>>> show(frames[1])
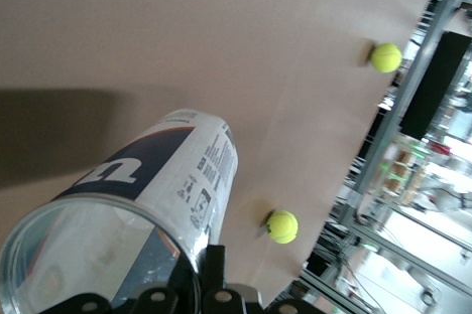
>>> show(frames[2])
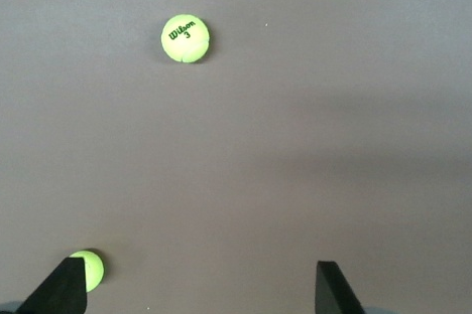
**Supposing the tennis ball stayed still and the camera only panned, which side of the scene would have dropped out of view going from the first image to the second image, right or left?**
left

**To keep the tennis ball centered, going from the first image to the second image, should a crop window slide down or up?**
up

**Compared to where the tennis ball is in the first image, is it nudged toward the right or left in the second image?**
left

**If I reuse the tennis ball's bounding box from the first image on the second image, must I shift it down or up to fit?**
up

